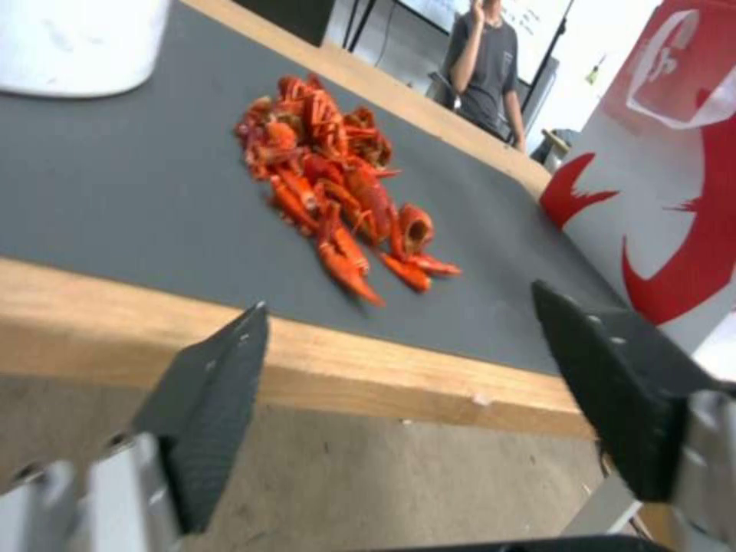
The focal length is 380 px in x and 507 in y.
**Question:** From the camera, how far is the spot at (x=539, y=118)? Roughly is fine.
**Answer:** 125 inches

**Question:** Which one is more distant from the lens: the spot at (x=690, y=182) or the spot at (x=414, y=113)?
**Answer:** the spot at (x=414, y=113)

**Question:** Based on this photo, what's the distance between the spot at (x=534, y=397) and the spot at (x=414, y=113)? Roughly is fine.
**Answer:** 19 inches

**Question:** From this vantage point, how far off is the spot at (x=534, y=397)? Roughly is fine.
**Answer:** 9 inches

